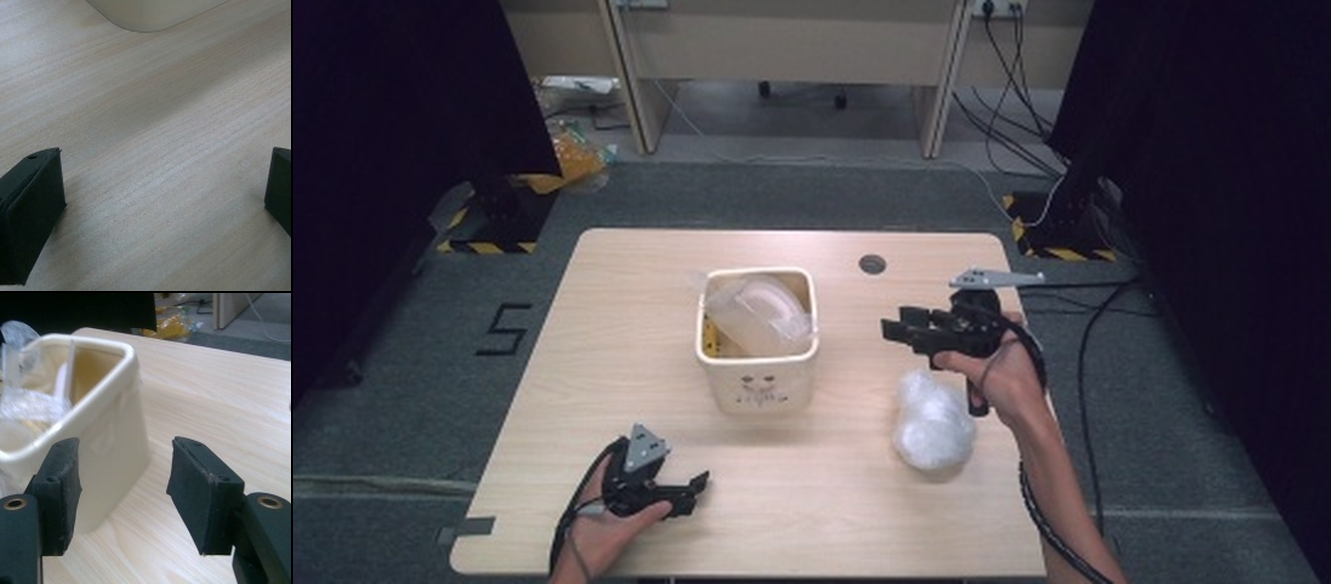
camera range to the bin at column 99, row 432: 9 inches.
depth of the spot at pixel column 86, row 550: 11 inches.
depth to the spot at pixel column 240, row 456: 13 inches.
